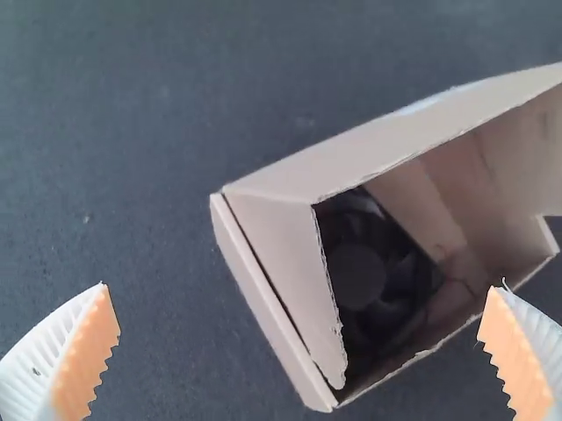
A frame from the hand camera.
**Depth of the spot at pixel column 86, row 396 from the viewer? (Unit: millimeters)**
Around 98mm.

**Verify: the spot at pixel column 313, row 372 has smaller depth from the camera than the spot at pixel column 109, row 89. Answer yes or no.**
Yes.

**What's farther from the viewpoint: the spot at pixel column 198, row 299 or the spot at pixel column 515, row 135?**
The spot at pixel column 198, row 299.

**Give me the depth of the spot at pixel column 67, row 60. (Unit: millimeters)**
Around 363mm.

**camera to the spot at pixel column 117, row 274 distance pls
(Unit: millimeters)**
Around 314mm.

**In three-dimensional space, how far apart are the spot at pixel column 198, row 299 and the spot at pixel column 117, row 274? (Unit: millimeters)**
Around 61mm.

